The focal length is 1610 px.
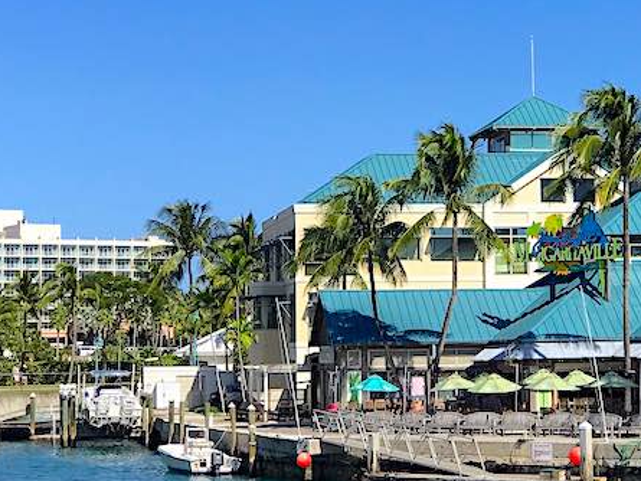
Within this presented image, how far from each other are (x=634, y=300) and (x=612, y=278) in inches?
71.3

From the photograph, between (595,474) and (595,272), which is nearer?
(595,474)

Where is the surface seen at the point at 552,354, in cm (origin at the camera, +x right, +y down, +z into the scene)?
(1031, 510, 7110)

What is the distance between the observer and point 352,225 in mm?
78726

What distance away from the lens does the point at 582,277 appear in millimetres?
76414

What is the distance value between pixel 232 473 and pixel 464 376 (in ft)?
38.6

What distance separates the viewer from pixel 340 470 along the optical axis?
63776 millimetres

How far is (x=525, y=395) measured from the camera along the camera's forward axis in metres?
75.1

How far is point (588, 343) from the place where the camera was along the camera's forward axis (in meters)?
72.2

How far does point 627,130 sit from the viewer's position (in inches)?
2682

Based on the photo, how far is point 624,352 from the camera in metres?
69.0

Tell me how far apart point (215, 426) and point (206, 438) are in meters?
5.14

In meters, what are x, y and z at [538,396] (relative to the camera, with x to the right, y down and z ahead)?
(10.16, 7.31, 74.82)

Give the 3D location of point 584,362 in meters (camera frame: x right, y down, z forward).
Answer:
(12.06, 5.59, 73.13)

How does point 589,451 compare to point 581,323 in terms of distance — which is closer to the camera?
point 589,451

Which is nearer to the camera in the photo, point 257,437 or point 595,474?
point 595,474

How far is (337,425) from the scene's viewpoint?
223ft

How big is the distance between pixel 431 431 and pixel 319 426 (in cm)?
842

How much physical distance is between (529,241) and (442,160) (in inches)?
286

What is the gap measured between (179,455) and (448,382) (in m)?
12.7

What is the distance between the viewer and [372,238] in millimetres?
76927
